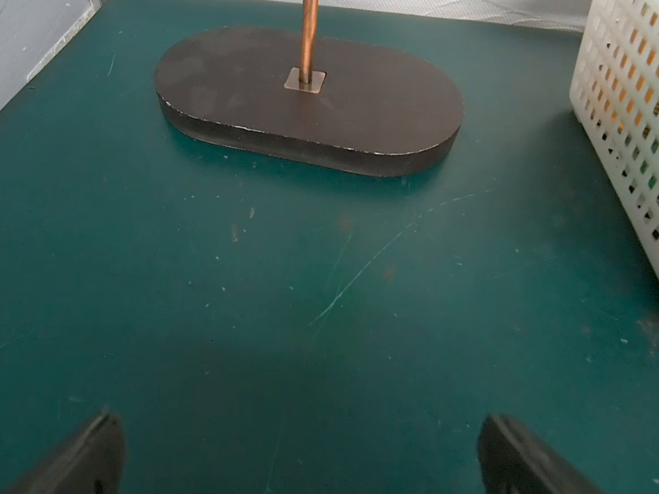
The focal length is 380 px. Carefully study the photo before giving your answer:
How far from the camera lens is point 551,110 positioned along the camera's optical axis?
0.946 ft

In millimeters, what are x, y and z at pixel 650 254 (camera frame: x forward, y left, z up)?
(211, -166, -3)

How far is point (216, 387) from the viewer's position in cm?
16.2

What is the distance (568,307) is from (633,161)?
0.091 m

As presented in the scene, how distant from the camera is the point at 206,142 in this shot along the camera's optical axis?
241 mm

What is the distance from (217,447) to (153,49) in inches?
11.49

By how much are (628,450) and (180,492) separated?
0.176 metres

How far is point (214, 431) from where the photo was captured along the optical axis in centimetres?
15.3

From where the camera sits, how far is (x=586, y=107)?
270 millimetres

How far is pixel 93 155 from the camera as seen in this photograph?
227 millimetres

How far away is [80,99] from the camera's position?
257mm

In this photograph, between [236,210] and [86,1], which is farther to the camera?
[86,1]

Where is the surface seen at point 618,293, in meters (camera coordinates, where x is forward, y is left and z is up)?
(0.206, -0.146, -0.022)

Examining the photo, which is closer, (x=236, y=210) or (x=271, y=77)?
(x=236, y=210)

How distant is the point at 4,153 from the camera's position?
8.73 inches

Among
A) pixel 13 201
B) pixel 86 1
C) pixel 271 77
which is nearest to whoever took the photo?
pixel 13 201

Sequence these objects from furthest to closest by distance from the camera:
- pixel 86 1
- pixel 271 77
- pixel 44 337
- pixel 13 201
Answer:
1. pixel 86 1
2. pixel 271 77
3. pixel 13 201
4. pixel 44 337

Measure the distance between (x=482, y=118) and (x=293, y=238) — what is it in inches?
6.71

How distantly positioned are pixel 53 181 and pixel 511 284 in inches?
10.36

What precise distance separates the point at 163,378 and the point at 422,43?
0.316m

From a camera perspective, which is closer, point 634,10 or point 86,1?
point 634,10

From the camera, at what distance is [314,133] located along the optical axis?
230 millimetres

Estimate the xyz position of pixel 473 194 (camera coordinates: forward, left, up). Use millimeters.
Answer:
(236, -87, 31)
